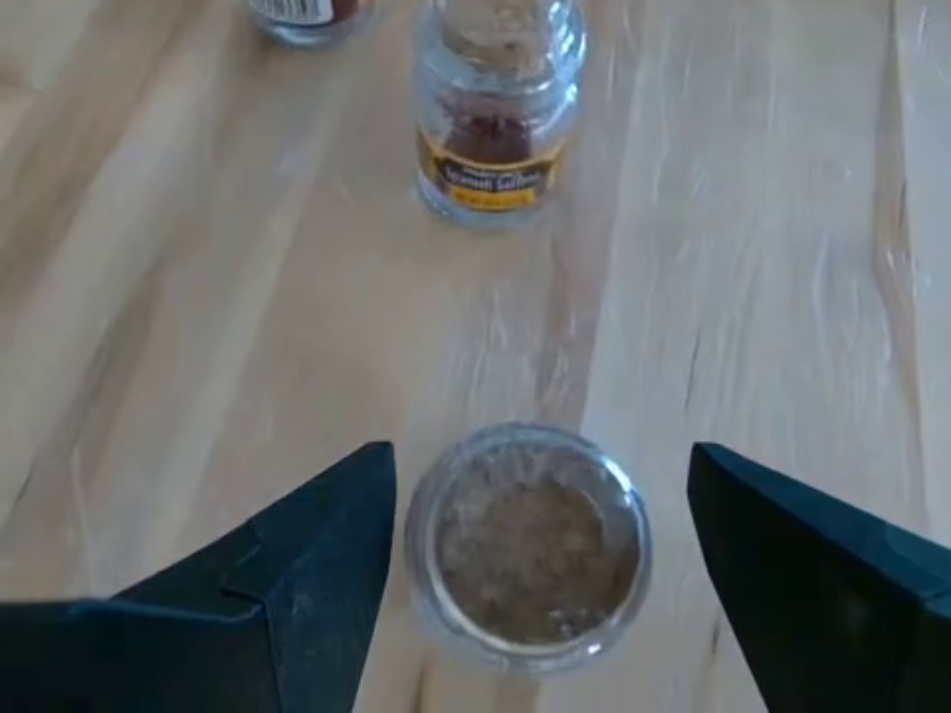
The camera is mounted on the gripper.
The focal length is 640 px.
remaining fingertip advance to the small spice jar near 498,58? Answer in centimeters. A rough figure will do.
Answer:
It's 5 centimeters.
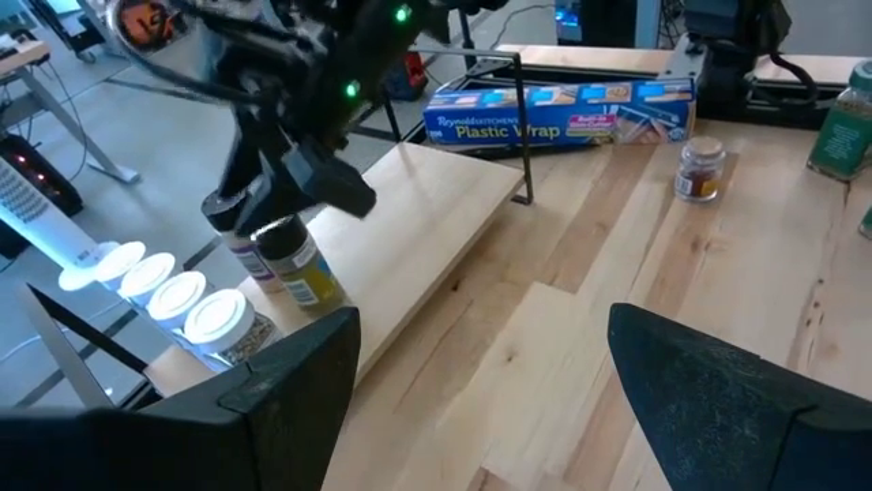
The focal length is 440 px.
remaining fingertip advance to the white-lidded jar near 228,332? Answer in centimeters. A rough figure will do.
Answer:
It's 15 centimeters.
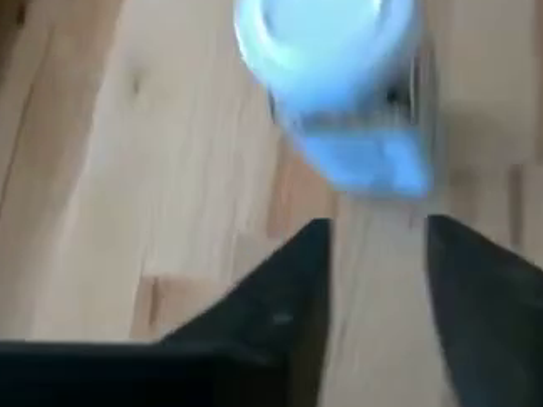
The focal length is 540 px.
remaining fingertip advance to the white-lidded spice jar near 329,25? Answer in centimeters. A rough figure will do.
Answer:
It's 3 centimeters.
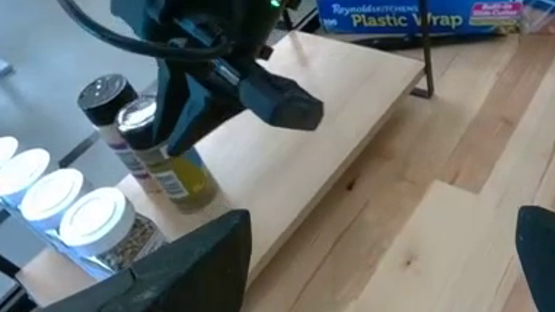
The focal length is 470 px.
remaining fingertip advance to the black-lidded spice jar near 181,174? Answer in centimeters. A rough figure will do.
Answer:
It's 27 centimeters.
